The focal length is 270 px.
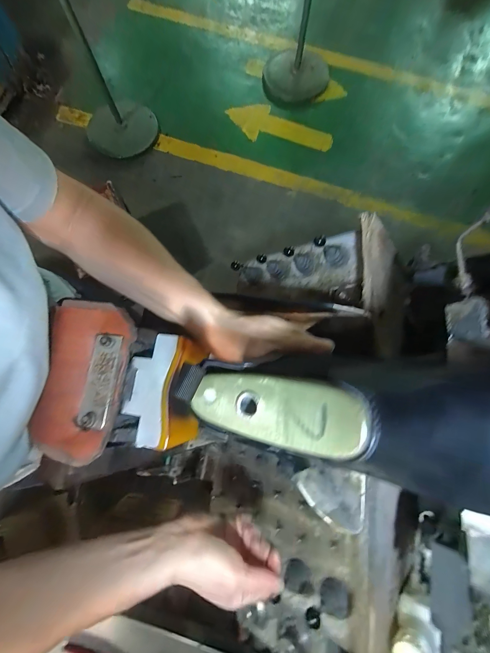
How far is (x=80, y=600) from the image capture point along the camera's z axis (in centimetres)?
25.6

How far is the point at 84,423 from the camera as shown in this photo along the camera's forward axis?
0.24m

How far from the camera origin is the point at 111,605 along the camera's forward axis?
0.26 m

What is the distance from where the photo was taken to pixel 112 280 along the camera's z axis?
12.40 inches

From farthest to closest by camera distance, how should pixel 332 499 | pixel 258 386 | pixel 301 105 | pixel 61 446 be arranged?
1. pixel 301 105
2. pixel 332 499
3. pixel 61 446
4. pixel 258 386

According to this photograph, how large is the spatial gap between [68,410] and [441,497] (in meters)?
0.30

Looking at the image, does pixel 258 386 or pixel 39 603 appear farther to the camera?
pixel 39 603

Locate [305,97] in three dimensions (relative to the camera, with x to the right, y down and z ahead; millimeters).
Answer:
(437, -1646, 1942)

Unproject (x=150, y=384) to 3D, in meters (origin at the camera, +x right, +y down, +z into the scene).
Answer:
(-0.087, 0.054, 0.251)

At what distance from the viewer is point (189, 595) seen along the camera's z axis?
1.990ft

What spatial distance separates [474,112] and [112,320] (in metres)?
2.89

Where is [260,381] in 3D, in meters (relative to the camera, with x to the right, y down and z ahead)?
(0.009, 0.031, 0.155)

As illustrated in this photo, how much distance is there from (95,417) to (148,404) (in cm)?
4.8

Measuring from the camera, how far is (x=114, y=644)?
50.5 cm

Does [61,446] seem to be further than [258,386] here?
Yes

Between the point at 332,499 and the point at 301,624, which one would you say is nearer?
the point at 332,499

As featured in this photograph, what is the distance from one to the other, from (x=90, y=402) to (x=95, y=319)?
0.260 ft

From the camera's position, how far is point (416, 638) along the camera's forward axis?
1.180ft

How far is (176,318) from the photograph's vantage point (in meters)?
0.30

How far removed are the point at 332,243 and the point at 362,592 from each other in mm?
545

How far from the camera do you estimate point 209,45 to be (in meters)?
2.01

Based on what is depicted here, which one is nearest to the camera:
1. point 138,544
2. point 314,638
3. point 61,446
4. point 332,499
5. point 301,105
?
point 61,446

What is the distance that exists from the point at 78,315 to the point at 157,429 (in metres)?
0.13
